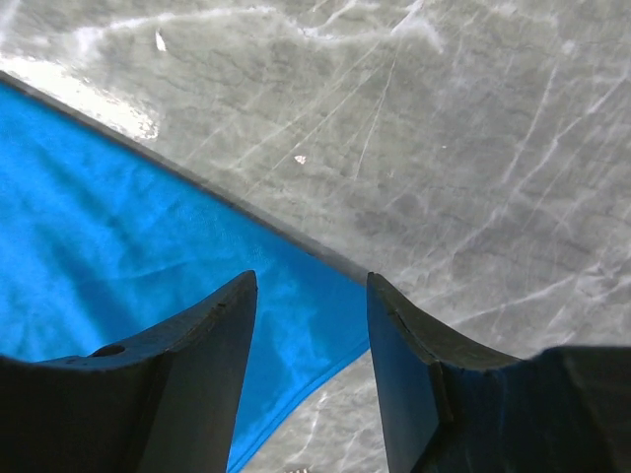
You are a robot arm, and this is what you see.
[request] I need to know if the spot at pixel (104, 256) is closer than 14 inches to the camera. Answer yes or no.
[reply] Yes.
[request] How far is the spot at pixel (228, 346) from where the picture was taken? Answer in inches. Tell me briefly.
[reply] It's about 4.2 inches away.
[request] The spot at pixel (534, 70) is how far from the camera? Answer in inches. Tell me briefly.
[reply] Close to 6.7 inches.
